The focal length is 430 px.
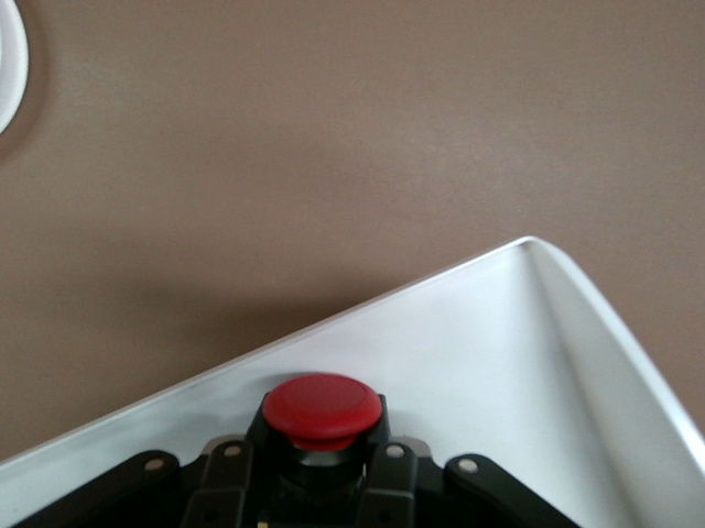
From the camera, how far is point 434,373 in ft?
0.521

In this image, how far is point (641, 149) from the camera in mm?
307

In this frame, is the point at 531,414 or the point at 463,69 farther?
the point at 463,69

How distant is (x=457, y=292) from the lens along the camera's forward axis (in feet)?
0.510

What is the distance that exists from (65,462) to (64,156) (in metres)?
0.233

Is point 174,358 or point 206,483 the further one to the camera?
point 174,358

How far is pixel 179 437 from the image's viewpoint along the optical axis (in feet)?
0.519

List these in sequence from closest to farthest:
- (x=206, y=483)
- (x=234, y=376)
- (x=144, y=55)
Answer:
1. (x=206, y=483)
2. (x=234, y=376)
3. (x=144, y=55)

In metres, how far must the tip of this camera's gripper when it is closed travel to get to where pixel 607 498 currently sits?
0.114

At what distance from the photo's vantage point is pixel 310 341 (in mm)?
155

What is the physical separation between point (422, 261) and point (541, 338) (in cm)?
15.6

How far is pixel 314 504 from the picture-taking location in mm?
124

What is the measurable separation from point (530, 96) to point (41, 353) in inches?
15.96

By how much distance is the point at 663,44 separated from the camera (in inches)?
11.85

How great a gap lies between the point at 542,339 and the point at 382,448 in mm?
79

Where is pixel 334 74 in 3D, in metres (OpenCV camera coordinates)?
(-0.015, -0.136, 0.301)

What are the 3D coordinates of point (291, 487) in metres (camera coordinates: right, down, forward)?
(-0.019, 0.065, 0.124)

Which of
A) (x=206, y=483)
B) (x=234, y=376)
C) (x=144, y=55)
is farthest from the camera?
(x=144, y=55)

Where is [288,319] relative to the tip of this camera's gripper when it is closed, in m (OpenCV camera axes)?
(-0.039, -0.020, 0.151)

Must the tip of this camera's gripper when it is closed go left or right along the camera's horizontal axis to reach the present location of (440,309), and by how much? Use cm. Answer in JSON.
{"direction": "right", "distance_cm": 4.2}

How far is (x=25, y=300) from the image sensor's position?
311 millimetres

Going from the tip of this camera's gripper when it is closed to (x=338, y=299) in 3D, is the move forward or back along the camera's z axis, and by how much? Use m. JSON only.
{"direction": "forward", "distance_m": 0.150}

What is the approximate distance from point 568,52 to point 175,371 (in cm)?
36.9

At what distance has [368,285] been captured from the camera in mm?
313

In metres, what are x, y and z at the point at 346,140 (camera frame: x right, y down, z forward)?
(-0.006, -0.090, 0.305)

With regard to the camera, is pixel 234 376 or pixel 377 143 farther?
pixel 377 143

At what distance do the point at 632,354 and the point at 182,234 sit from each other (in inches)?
11.03
